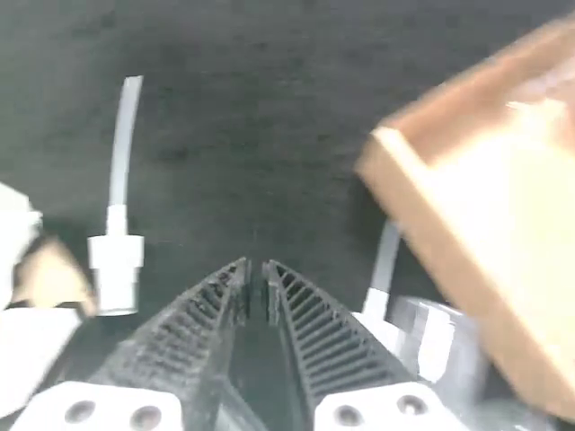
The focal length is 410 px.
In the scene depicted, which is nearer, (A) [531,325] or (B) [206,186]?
(A) [531,325]

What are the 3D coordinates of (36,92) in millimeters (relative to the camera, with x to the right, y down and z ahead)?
(-148, -71, 248)

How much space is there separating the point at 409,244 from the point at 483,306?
0.168 feet

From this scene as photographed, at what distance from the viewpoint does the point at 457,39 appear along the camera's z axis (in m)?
0.260

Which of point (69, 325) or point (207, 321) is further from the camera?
point (69, 325)

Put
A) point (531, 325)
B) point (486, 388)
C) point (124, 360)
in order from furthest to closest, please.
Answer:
point (486, 388), point (531, 325), point (124, 360)

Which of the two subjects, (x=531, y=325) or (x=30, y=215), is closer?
(x=531, y=325)

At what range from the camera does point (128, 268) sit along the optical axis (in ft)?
0.726

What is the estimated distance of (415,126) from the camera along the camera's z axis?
228 millimetres

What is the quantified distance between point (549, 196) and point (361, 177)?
11.1 centimetres

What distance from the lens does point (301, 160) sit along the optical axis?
0.240 meters

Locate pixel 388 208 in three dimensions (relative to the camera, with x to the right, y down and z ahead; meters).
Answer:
(0.062, -0.001, 0.236)

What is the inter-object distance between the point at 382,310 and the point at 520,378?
0.236ft

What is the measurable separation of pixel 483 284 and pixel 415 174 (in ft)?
0.188

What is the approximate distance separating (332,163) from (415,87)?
2.84 inches

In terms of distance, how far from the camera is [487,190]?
241 mm

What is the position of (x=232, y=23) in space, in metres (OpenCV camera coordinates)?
(-0.031, -0.118, 0.259)

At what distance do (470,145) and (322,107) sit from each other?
0.304ft

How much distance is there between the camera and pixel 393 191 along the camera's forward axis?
217 millimetres

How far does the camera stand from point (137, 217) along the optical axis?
233mm

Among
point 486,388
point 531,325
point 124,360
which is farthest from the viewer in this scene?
point 486,388

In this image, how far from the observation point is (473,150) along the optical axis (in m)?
0.247

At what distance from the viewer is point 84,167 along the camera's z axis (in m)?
0.238
